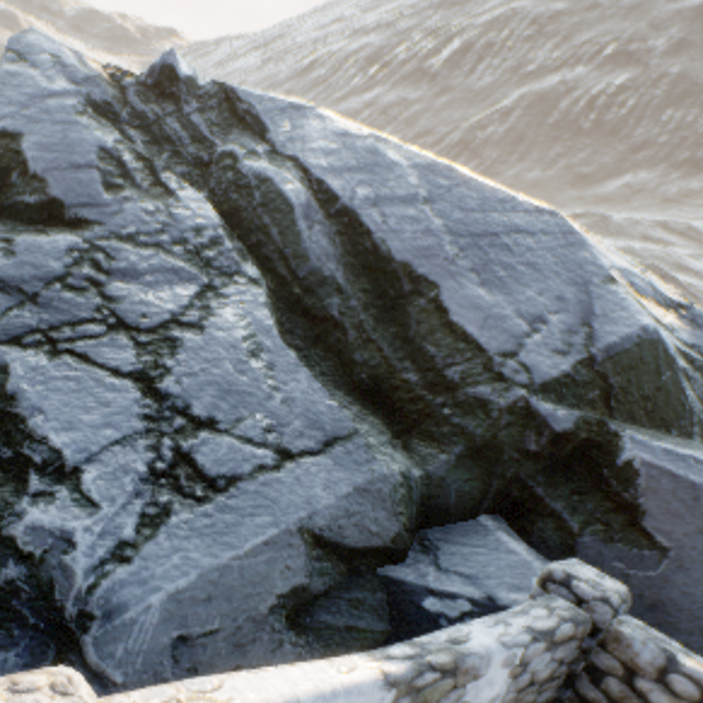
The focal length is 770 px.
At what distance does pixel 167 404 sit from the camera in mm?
8492

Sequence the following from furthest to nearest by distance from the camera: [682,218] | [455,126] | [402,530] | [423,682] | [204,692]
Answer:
1. [455,126]
2. [682,218]
3. [402,530]
4. [423,682]
5. [204,692]

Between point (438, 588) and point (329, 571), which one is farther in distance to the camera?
point (438, 588)

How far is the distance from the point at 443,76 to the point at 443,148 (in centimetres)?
1195

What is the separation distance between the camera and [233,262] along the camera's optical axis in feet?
35.3

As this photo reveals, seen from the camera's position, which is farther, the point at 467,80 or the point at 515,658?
the point at 467,80

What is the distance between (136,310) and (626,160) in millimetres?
70078

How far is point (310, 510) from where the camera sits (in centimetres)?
789

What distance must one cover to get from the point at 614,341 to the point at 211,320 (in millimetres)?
5578

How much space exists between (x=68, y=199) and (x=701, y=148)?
70.6 meters

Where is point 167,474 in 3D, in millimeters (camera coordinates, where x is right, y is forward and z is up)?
(-1948, 7883, -1310)

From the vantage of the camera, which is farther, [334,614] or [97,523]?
[334,614]

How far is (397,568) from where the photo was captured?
9.42 meters

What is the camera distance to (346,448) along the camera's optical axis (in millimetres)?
8816

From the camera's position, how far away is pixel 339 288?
1140cm

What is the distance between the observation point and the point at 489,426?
10199 millimetres

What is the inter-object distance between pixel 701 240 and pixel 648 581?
48.7m

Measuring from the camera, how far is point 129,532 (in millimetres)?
7146

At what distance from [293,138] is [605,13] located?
8307 centimetres

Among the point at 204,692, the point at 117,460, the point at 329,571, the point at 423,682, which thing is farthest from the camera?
the point at 329,571

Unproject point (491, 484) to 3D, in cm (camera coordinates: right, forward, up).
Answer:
(170, 1024, -174)

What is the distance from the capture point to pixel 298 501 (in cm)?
793

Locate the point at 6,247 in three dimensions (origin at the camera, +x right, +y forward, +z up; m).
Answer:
(-4.64, 9.91, 1.40)
